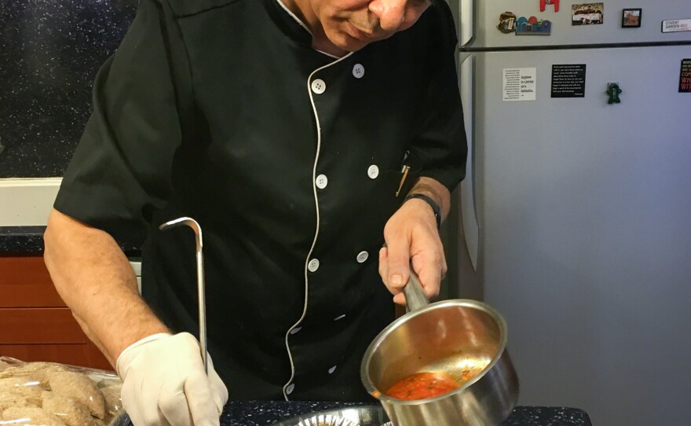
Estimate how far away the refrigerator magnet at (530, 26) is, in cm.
157.7
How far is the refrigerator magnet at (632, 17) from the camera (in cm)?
154.9
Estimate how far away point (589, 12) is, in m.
1.561
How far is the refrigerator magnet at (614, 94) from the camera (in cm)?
160.0
